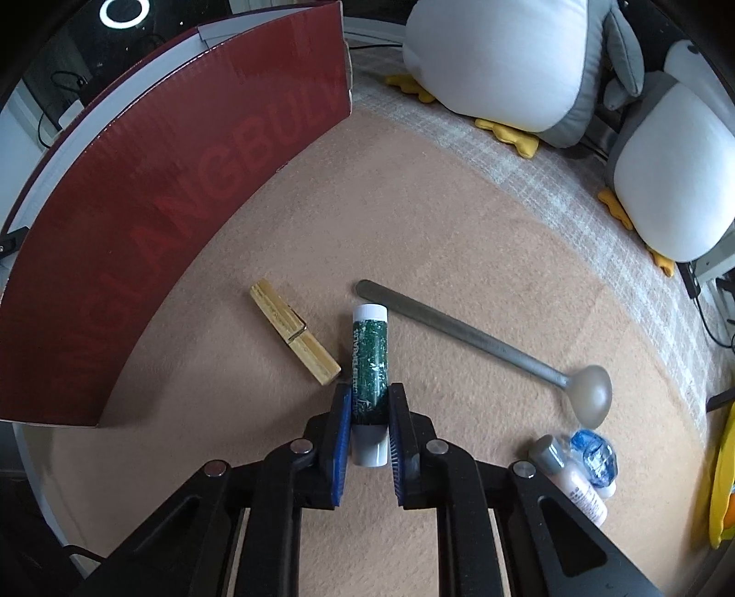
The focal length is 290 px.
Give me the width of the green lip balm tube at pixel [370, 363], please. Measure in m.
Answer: 0.015 m wide.
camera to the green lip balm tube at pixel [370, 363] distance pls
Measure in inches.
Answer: I'd say 4.5 in.
